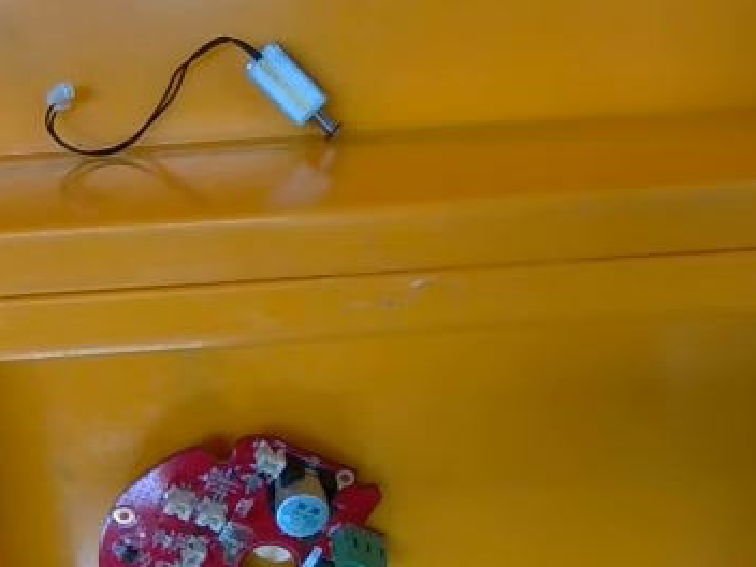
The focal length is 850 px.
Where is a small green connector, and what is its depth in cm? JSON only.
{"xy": [355, 553], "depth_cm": 26.9}
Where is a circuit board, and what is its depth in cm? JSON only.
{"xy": [291, 544], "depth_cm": 27.5}
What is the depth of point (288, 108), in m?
0.225
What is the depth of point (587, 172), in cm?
19.1
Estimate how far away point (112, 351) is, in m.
0.190
